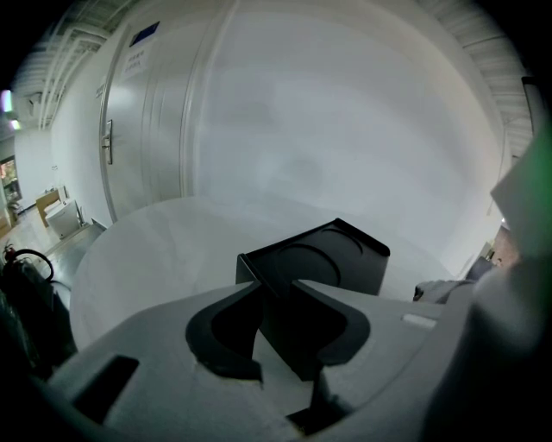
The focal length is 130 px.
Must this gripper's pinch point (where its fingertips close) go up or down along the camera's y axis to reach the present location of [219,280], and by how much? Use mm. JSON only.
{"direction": "down", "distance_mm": 52}

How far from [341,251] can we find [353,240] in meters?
0.052

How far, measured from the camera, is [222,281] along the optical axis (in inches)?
7.82

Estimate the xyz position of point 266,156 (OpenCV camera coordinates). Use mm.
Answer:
(-37, -253, 500)

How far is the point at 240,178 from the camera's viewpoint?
0.547 metres

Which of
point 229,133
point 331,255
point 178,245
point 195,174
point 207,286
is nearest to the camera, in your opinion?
point 331,255

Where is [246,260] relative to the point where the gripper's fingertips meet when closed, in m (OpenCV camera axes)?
(-0.039, -0.010, 0.020)

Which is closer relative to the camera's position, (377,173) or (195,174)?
(377,173)

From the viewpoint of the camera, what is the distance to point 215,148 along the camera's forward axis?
49.5 cm

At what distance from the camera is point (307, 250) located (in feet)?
0.519

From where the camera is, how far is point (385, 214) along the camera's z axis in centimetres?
54.2

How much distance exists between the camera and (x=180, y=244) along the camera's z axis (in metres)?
0.239

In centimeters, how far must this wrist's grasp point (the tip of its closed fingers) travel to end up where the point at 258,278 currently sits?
2.7

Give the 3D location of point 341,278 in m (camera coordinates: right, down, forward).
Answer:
(0.077, 0.070, 0.135)

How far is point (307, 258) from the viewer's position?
15.0 centimetres

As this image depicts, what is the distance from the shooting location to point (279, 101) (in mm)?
401

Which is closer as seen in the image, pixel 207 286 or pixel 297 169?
pixel 207 286

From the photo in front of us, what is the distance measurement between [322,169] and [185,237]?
52.3cm

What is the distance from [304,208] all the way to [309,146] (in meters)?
0.252

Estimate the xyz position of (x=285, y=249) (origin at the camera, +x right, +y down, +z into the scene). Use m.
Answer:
(0.012, 0.038, 0.154)

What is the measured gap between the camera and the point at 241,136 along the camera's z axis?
47.1 cm

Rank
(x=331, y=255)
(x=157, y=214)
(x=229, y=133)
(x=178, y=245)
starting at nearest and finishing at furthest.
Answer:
(x=331, y=255), (x=178, y=245), (x=157, y=214), (x=229, y=133)

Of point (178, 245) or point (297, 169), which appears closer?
point (178, 245)

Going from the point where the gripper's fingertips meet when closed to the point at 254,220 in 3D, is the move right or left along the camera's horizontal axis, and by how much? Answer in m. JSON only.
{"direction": "left", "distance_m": 0.069}

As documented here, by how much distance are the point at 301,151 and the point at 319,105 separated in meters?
0.200

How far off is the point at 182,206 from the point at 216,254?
0.227m

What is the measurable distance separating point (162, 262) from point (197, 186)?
48.9cm
